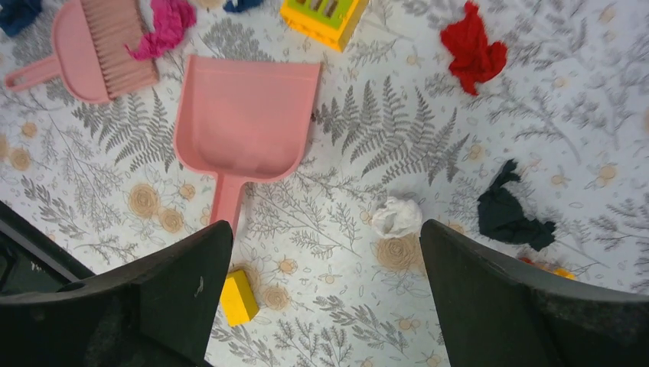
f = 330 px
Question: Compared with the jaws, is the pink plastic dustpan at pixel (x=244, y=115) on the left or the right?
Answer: left

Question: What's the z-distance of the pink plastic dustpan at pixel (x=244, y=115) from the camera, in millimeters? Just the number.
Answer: 352

